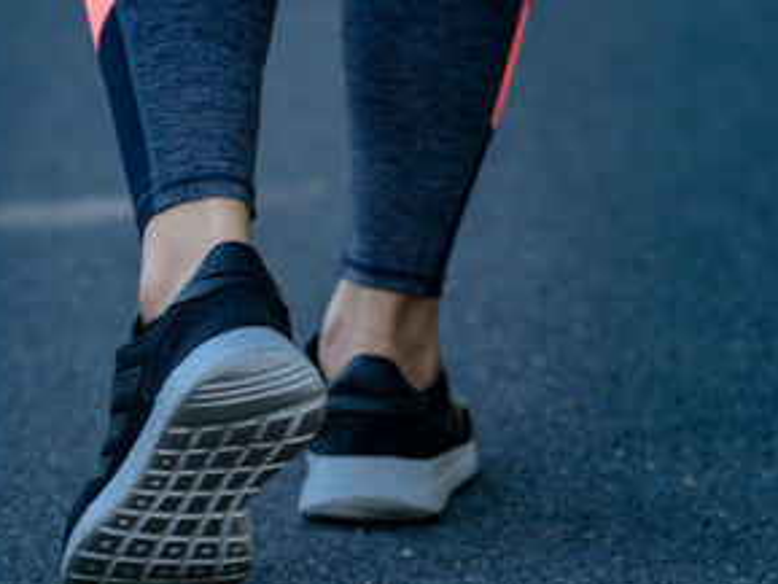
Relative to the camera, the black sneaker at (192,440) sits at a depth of 1.20 m.
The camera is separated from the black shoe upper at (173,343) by 1.22 m.
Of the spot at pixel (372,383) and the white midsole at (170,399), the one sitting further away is the spot at pixel (372,383).
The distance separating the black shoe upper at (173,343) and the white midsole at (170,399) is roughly 0.04 m.
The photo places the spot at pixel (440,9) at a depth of 1.39 m.
